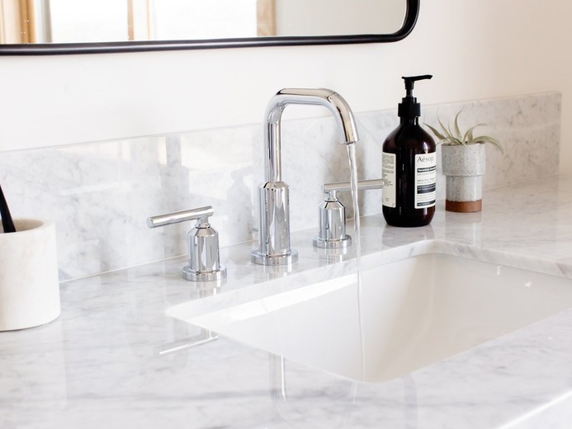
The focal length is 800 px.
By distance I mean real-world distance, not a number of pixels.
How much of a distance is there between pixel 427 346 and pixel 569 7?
100cm

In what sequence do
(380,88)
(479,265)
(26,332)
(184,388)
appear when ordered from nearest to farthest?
1. (184,388)
2. (26,332)
3. (479,265)
4. (380,88)

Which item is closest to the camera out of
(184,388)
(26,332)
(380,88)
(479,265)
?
(184,388)

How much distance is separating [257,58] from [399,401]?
2.24 ft

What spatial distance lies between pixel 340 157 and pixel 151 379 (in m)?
0.68

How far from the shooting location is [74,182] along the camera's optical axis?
1038mm

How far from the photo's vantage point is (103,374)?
76cm

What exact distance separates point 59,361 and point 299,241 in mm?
515

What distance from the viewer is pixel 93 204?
3.48 ft

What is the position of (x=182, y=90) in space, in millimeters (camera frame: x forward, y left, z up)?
(1143, 147, 177)

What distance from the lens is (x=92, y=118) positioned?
1058 millimetres

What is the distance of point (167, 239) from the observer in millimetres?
1146

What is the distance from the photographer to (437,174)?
4.97 feet

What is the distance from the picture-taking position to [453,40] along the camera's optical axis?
1.53 m

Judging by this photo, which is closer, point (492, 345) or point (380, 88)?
point (492, 345)

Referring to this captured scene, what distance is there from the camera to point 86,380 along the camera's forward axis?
749 millimetres

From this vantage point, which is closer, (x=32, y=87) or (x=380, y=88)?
(x=32, y=87)

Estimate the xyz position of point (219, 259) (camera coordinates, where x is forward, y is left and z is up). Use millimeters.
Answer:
(1119, 92, -63)

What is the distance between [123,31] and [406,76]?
0.58 meters

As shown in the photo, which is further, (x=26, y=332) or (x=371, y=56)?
(x=371, y=56)

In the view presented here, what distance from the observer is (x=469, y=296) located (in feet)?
3.89

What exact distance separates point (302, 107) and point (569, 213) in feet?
1.64

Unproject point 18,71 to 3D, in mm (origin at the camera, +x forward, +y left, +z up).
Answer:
(984, 328, 176)
